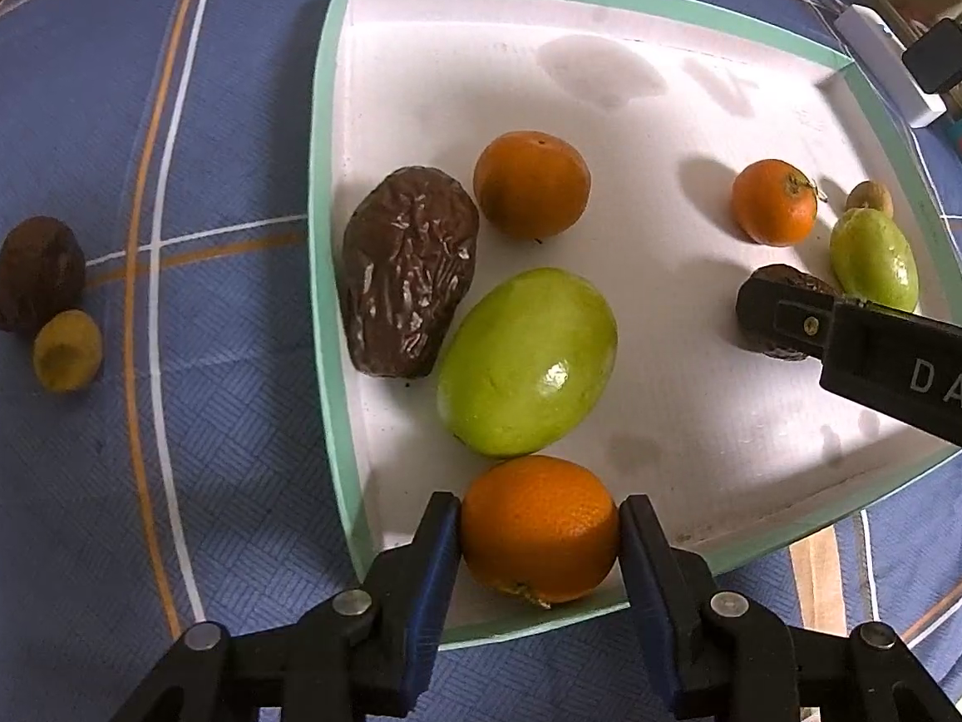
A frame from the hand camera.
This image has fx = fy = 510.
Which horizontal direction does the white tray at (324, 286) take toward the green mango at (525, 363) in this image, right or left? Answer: right
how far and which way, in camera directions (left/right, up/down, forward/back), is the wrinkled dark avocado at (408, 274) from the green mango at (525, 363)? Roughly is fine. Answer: left by 1 in, then up by 1 in, then forward by 0 in
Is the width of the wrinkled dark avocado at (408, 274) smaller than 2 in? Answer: yes
